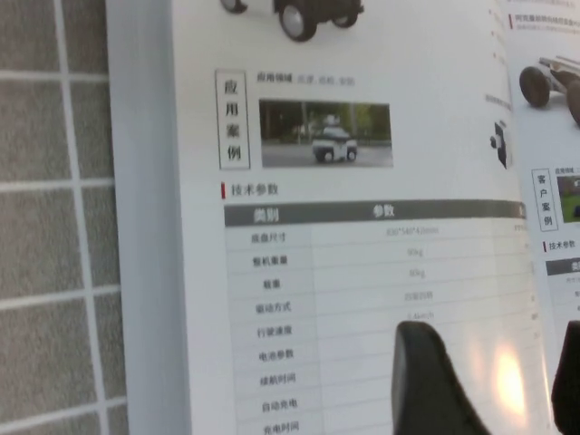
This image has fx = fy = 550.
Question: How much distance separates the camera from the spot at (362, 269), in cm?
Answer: ~22.7 cm

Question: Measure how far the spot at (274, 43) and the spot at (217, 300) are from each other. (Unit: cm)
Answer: ~10.8 cm

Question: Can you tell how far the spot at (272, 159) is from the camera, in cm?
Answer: ~21.7 cm

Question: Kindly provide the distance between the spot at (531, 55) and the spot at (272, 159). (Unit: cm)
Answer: ~19.6 cm

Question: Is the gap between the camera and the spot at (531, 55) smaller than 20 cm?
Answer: nope

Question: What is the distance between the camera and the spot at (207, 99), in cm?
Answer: ~21.1 cm

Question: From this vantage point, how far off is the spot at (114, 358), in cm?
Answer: ~20.1 cm

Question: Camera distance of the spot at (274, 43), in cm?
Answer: ~22.6 cm

